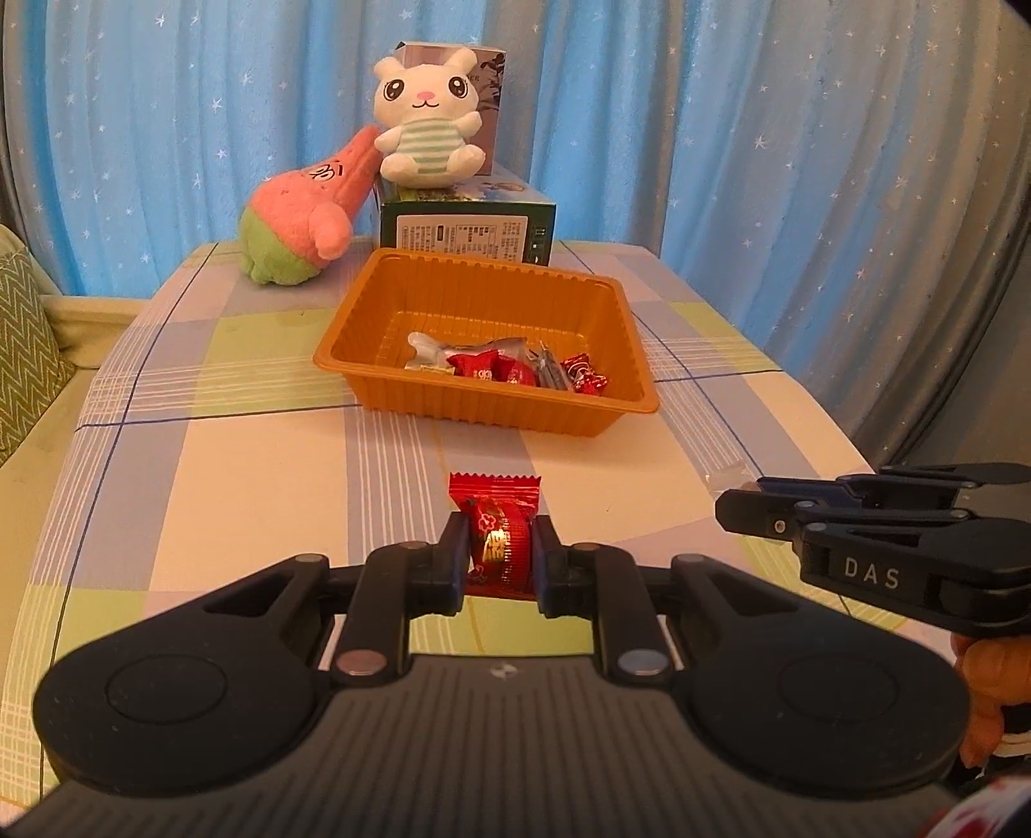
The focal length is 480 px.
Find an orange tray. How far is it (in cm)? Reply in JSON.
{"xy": [449, 298], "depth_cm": 51.7}
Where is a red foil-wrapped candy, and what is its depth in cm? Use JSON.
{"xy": [499, 507], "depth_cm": 15.6}
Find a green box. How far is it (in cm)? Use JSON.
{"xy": [488, 216], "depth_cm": 51.7}
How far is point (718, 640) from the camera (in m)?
0.064
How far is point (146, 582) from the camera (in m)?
0.247
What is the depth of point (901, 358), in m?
0.888
